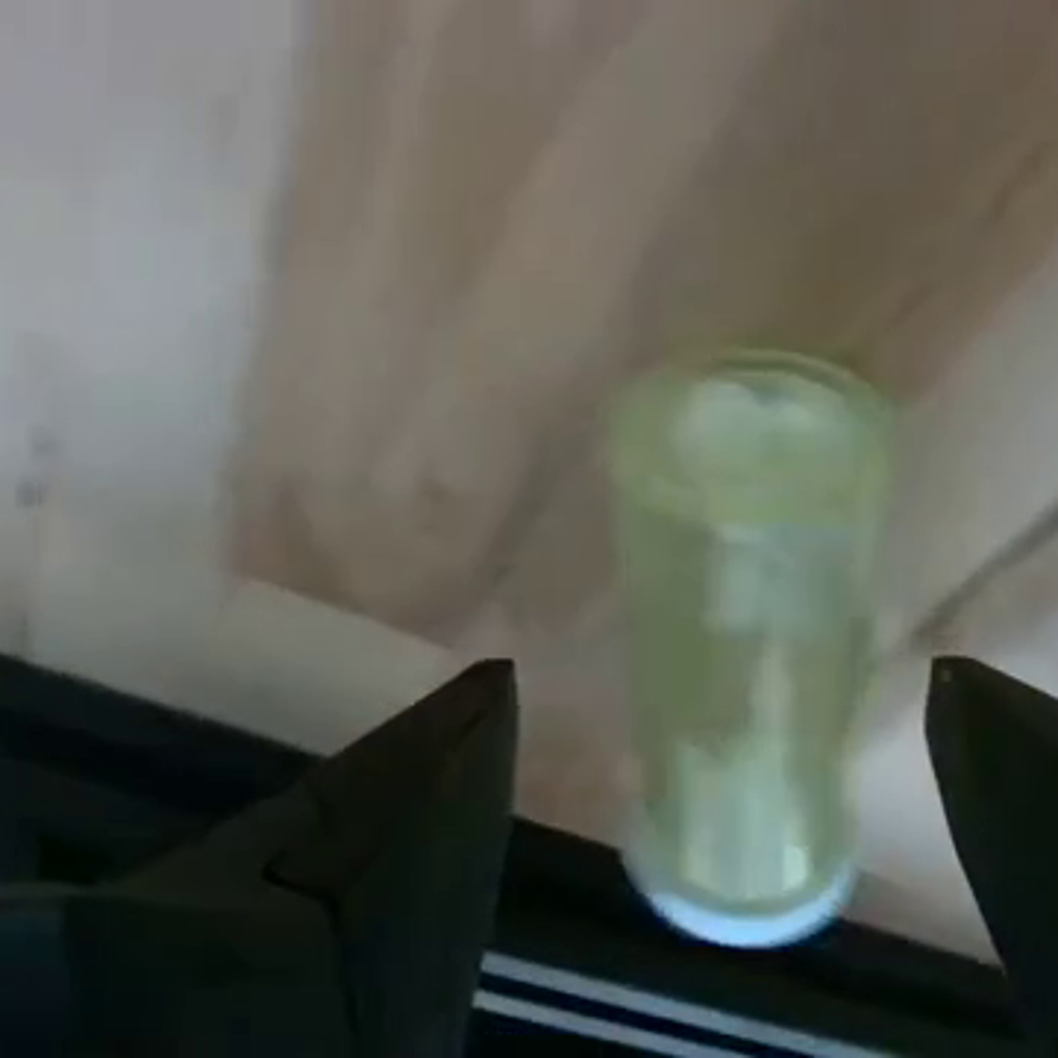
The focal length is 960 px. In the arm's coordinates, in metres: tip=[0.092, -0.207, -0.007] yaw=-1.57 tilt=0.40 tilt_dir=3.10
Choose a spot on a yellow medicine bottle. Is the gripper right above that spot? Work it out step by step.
Yellow medicine bottle: at (745, 633)
Where the gripper would land: (723, 704)
Offset right in the image ≈ 0.001 m
Offset up in the image ≈ 0.013 m
Image right, in the arm's axes = (cos(yaw), sin(yaw)) = (cos(-1.57), sin(-1.57)) = (0.001, -1.000)
Image up, in the arm's axes = (-sin(yaw), cos(yaw)) = (1.000, 0.001)
Move = offset right * image right + offset up * image up = 0.001 * (0.001, -1.000) + 0.013 * (1.000, 0.001) = (0.013, -0.001) m
New position = tip + move = (0.092, -0.207) + (0.013, -0.001) = (0.105, -0.208) m
Distance to move = sqrt(0.013^2 + (-0.001)^2) = 0.013 m
Lined up (within 0.02 m)? 0.013 < 0.02, so yes
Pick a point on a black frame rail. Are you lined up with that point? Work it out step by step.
Black frame rail: at (39, 853)
Where the gripper would land: (723, 704)
Offset right in the image ≈ -0.082 m
Offset up in the image ≈ -0.016 m
Image right, in the arm's axes = (cos(yaw), sin(yaw)) = (cos(-1.57), sin(-1.57)) = (0.001, -1.000)
Image up, in the arm's axes = (-sin(yaw), cos(yaw)) = (1.000, 0.001)
Move = offset right * image right + offset up * image up = -0.082 * (0.001, -1.000) + (-0.016) * (1.000, 0.001) = (-0.016, 0.082) m
New position = tip + move = (0.092, -0.207) + (-0.016, 0.082) = (0.076, -0.125) m
Distance to move = sqrt((-0.016)^2 + 0.082^2) = 0.084 m
Lined up (within 0.02 m)? 0.084 >= 0.02, so no
